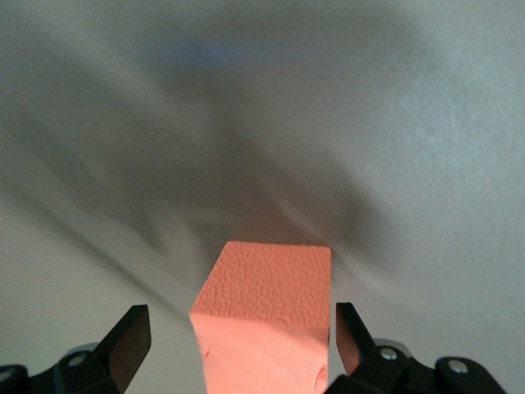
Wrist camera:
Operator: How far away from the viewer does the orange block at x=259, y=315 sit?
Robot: 13.2 cm
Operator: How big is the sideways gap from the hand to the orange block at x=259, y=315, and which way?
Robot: 0.8 cm right
